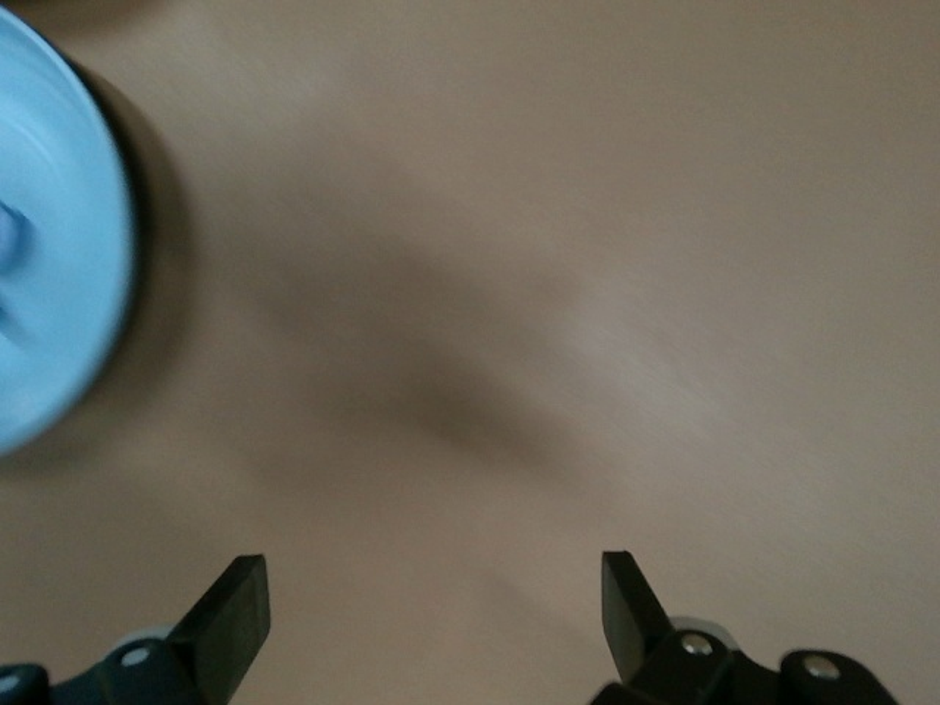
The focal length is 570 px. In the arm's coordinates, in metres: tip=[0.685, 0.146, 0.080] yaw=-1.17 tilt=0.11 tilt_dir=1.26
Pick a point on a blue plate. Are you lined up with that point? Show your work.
Blue plate: at (66, 201)
Going straight down, the gripper lands at: (462, 484)
Offset right in the image ≈ -0.172 m
Offset up in the image ≈ 0.125 m
Image right, in the arm's axes = (cos(yaw), sin(yaw)) = (cos(-1.17), sin(-1.17)) = (0.390, -0.921)
Image up, in the arm's axes = (-sin(yaw), cos(yaw)) = (0.921, 0.390)
Move = offset right * image right + offset up * image up = -0.172 * (0.390, -0.921) + 0.125 * (0.921, 0.390) = (0.048, 0.207) m
Target = tip + move = (0.685, 0.146) + (0.048, 0.207) = (0.733, 0.353) m
Length of the move = sqrt(0.048^2 + 0.207^2) = 0.212 m
Lined up (within 0.02 m)? 0.212 >= 0.02, so no
